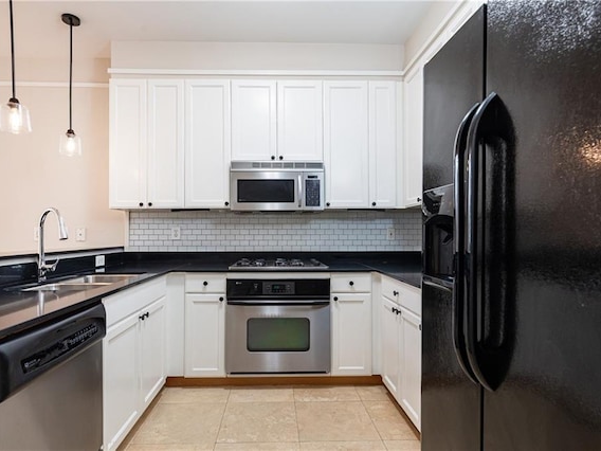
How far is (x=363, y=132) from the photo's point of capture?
286 centimetres

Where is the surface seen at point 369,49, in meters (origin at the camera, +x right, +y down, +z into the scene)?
(0.59, -1.51, 2.93)

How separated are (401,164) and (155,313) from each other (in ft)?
7.31

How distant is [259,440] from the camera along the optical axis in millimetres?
1878

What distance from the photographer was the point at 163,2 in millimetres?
2333

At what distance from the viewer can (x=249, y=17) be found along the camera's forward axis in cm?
251

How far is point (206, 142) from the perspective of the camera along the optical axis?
2.77m

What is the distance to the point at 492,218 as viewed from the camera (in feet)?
2.39

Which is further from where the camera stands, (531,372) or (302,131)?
(302,131)

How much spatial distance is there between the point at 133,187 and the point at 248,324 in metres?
1.46

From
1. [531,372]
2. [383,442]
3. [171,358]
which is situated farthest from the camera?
[171,358]

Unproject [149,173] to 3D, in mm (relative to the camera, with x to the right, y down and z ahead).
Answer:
(-1244, -432, 2739)

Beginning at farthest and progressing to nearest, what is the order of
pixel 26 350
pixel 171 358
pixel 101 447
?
pixel 171 358
pixel 101 447
pixel 26 350

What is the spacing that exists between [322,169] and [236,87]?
98 centimetres

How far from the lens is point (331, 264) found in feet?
9.44

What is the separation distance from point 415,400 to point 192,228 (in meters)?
2.21

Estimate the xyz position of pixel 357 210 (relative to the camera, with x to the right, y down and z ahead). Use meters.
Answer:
(0.51, -0.14, 3.12)

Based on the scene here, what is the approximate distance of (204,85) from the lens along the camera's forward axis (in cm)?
276

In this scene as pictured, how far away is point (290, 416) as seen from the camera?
2.12 m

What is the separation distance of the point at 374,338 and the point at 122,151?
248cm

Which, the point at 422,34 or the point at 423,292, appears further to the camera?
the point at 422,34

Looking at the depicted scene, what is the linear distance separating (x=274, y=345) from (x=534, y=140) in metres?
2.22

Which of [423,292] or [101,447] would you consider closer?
[423,292]
